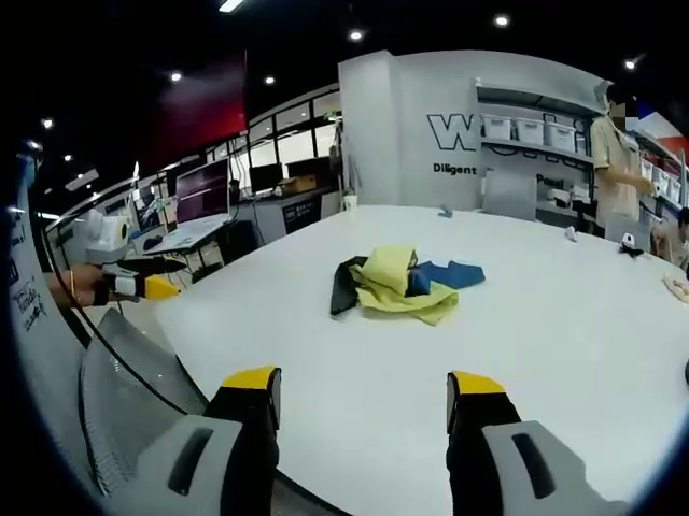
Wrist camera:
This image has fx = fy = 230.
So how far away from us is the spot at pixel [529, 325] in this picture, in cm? Around 31.0cm.
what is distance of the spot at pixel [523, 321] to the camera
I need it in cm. Around 32.0cm.
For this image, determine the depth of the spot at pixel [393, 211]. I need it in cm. Around 113.1cm.
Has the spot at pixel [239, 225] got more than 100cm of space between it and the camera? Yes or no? Yes.
